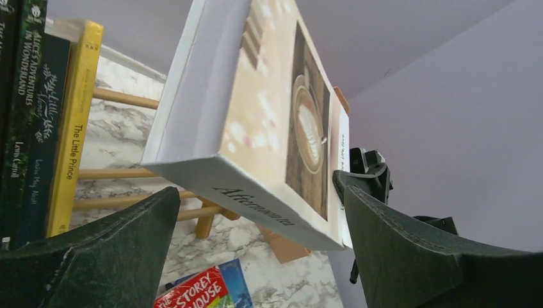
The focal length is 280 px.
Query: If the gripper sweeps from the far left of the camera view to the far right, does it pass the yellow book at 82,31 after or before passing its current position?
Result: before
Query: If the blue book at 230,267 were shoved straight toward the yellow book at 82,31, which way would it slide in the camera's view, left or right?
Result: left
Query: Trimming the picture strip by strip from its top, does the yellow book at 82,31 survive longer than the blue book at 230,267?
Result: no
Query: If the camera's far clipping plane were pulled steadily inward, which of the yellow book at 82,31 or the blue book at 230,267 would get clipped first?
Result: the blue book
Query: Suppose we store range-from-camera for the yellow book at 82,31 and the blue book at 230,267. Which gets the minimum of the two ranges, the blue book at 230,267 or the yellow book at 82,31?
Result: the yellow book
